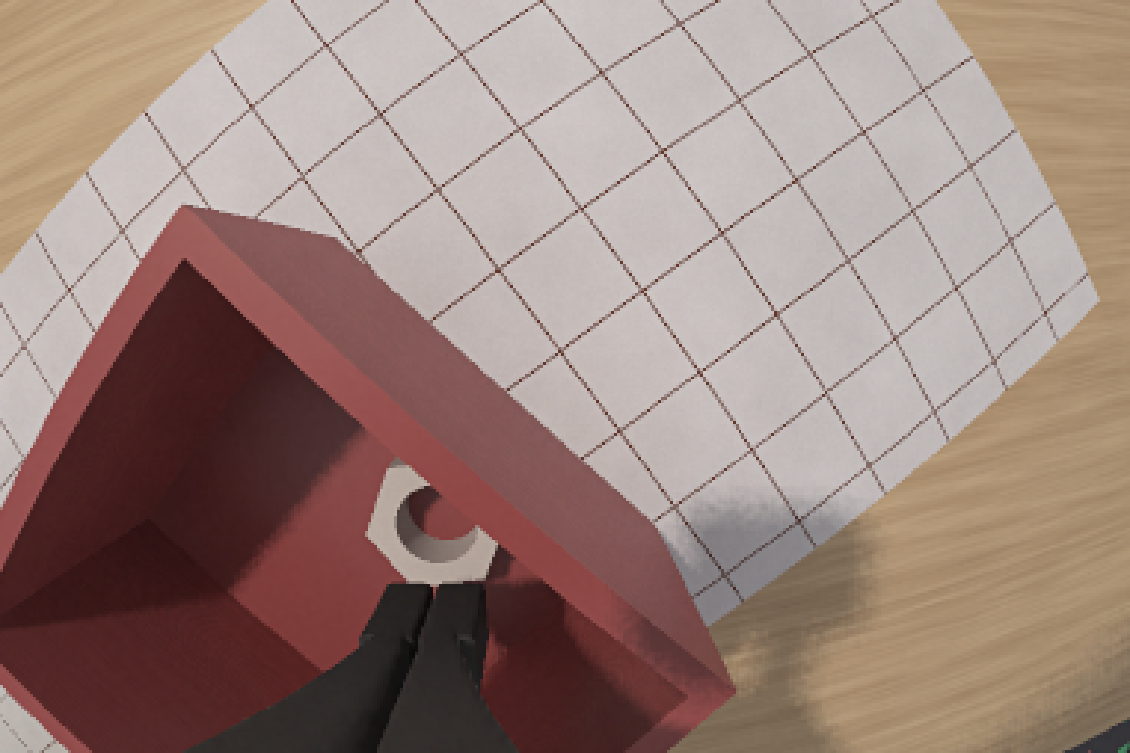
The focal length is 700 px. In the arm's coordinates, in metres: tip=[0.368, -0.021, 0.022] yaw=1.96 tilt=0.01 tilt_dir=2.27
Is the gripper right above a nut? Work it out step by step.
Nut: at (416, 543)
Spot straight below the gripper: (463, 526)
Gap right in the picture ≈ -0.011 m
Gap up in the picture ≈ -0.001 m
Picture right, in the arm's axes = (cos(yaw), sin(yaw)) = (cos(1.96), sin(1.96)) = (-0.379, 0.925)
Picture up, in the arm's axes = (-sin(yaw), cos(yaw)) = (-0.925, -0.379)
Move = gap right · picture right + gap up · picture up = -0.011 · (-0.379, 0.925) + (-0.001) · (-0.925, -0.379) = (0.005, -0.010) m
Target = tip + move = (0.368, -0.021) + (0.005, -0.010) = (0.373, -0.031) m
Distance to move = √(0.005² + (-0.010)²) = 0.011 m
Lined up (within 0.02 m)? 0.011 < 0.02, so yes
